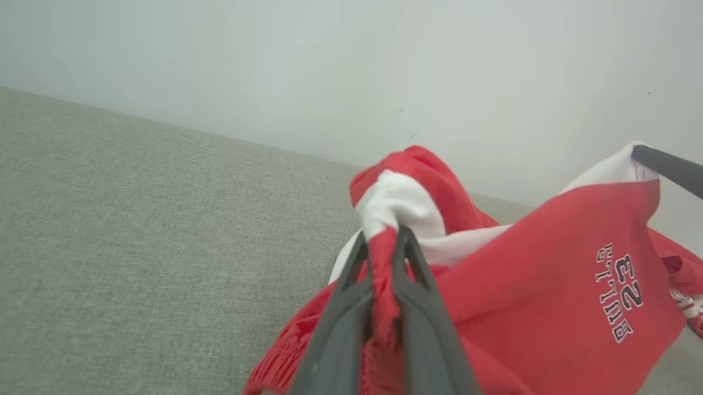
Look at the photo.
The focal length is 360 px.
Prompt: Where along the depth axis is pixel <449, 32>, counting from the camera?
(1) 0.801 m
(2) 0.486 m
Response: (2) 0.486 m

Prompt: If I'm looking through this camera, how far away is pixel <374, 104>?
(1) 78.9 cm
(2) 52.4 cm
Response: (2) 52.4 cm

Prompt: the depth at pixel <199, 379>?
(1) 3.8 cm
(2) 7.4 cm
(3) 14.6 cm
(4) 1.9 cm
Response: (3) 14.6 cm

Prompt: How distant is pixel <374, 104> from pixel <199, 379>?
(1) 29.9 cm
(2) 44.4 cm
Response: (2) 44.4 cm

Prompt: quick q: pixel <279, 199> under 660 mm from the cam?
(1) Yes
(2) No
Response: (1) Yes

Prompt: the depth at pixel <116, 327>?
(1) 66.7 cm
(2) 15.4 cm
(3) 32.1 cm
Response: (2) 15.4 cm

